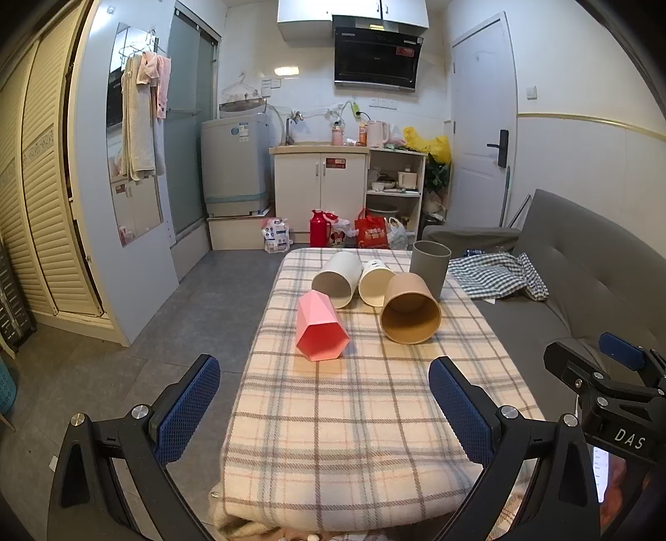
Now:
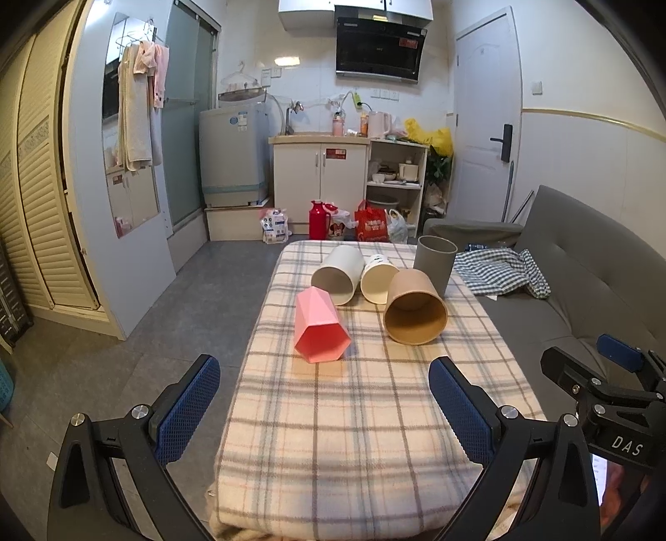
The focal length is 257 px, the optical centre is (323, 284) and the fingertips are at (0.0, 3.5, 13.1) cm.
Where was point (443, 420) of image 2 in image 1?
[439, 414]
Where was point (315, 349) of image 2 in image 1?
[315, 348]
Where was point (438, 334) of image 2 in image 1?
[433, 333]
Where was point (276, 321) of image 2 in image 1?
[278, 323]
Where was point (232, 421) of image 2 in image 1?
[238, 415]
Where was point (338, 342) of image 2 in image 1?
[337, 341]
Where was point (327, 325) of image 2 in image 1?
[327, 324]
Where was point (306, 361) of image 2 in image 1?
[307, 359]
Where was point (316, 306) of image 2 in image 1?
[317, 308]
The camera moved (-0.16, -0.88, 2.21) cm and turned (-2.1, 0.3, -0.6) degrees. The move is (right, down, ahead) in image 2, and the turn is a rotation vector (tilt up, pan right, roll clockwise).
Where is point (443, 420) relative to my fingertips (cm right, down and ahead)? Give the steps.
Match in image 1: (439, 414)
Lens distortion: too large to triangulate
Estimated depth ≈ 23.7 cm
Right of the camera ≈ 13.6 cm
Down from the camera ≈ 15.3 cm
Offset = (right, down, depth) - fingertips = (13.6, 15.3, 23.7) - (0.0, 3.5, 13.1) = (13.6, 11.8, 10.6) cm
Is that point where the fingertips would close? no
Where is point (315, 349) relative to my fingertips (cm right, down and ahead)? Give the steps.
Match in image 1: (315, 348)
Lens distortion: small
Without the rotation = (315, 348) rotated by (2.1, -0.3, 0.6) degrees = (313, 338)
Disparity in y = 338 - 349 = -11 px
Pixels from centre = 338 - 284 = 54 px
Depth = (focal length × move down - pixels from centre × move ahead) / disparity = (257 × (-0.88) - 54 × 2.21) / (-11) = (-226.16 - 119.34) / (-11) = -345.5 / (-11) = 31.4 cm
Right of the camera ≈ -1.0 cm
Down from the camera ≈ 8.1 cm
Offset = (right, down, depth) - fingertips = (-1.0, 8.1, 31.4) - (0.0, 3.5, 13.1) = (-1.0, 4.6, 18.3) cm
Is that point where the fingertips would close? no
